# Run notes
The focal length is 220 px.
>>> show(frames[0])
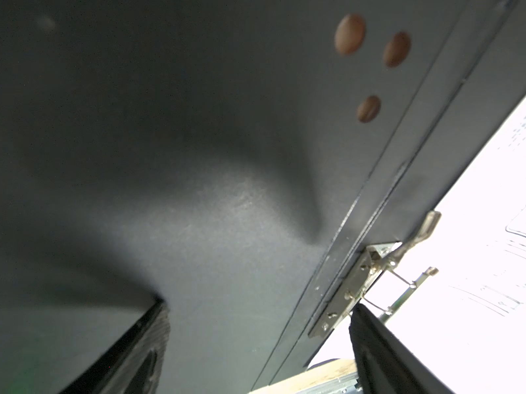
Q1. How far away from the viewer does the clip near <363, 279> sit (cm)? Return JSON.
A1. {"estimate_cm": 13.2}

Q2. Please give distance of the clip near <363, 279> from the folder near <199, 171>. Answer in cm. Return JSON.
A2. {"estimate_cm": 11.7}

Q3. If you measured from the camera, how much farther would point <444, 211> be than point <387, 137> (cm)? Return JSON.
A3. {"estimate_cm": 4.3}

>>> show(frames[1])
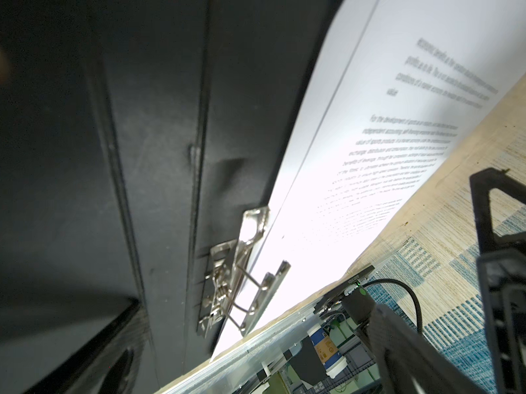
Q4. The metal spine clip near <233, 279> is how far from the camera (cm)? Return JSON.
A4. {"estimate_cm": 12.6}

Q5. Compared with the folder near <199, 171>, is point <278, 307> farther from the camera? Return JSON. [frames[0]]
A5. {"estimate": true}

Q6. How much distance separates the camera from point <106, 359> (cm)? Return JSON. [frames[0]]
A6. {"estimate_cm": 6.2}

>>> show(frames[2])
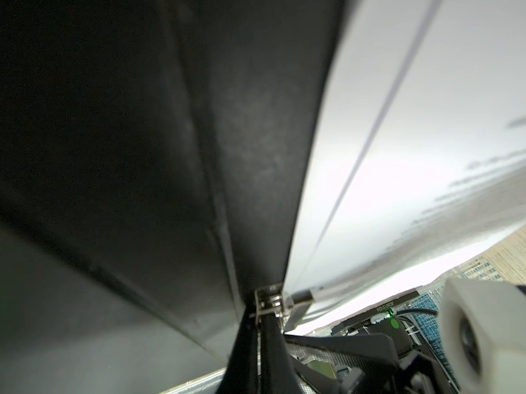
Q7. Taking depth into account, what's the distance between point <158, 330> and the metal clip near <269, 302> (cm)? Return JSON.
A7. {"estimate_cm": 4.6}

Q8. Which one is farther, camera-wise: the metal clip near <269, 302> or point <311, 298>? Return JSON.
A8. {"estimate": "point <311, 298>"}

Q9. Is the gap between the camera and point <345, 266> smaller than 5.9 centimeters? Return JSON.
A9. {"estimate": false}

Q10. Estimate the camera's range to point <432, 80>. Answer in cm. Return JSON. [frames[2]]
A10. {"estimate_cm": 3.7}

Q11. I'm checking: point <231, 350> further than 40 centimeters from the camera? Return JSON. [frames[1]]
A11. {"estimate": false}

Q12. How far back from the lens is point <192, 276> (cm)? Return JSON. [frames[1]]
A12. {"estimate_cm": 10.3}

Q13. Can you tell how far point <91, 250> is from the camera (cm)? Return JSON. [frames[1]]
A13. {"estimate_cm": 6.4}

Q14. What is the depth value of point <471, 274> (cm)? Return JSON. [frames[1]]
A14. {"estimate_cm": 56.9}

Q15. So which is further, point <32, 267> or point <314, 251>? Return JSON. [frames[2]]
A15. {"estimate": "point <314, 251>"}

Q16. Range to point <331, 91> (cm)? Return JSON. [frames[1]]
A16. {"estimate_cm": 6.9}

